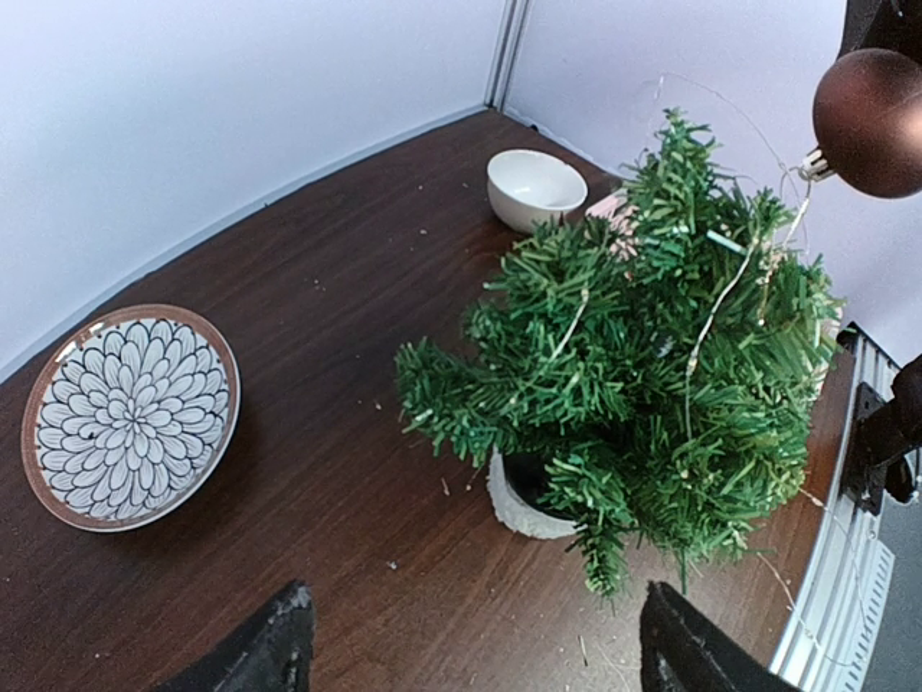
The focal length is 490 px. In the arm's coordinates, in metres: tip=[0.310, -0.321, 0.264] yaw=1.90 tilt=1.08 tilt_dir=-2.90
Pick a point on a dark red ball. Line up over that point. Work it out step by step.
Dark red ball: at (875, 165)
Where the gripper would land: (420, 656)
Offset right in the picture ≈ 0.104 m
Offset up in the picture ≈ 0.090 m
Picture right, in the arm's axes = (cos(yaw), sin(yaw)) = (cos(1.90), sin(1.90)) = (-0.323, 0.946)
Picture up, in the arm's axes = (-sin(yaw), cos(yaw)) = (-0.946, -0.323)
Move = offset right * picture right + offset up * picture up = 0.104 * (-0.323, 0.946) + 0.090 * (-0.946, -0.323) = (-0.119, 0.069) m
Target = tip + move = (0.310, -0.321) + (-0.119, 0.069) = (0.191, -0.252) m
Length of the move = sqrt((-0.119)^2 + 0.069^2) = 0.138 m
Lined up before moving (within 0.02 m)? 0.138 >= 0.02, so no
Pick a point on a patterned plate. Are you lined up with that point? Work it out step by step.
Patterned plate: at (133, 407)
Where the gripper would land: (420, 656)
Offset right in the picture ≈ -0.258 m
Offset up in the picture ≈ 0.159 m
Picture right, in the arm's axes = (cos(yaw), sin(yaw)) = (cos(1.90), sin(1.90)) = (-0.323, 0.946)
Picture up, in the arm's axes = (-sin(yaw), cos(yaw)) = (-0.946, -0.323)
Move = offset right * picture right + offset up * picture up = -0.258 * (-0.323, 0.946) + 0.159 * (-0.946, -0.323) = (-0.067, -0.295) m
Target = tip + move = (0.310, -0.321) + (-0.067, -0.295) = (0.243, -0.616) m
Length of the move = sqrt((-0.067)^2 + (-0.295)^2) = 0.303 m
Lined up (within 0.02 m)? 0.303 >= 0.02, so no
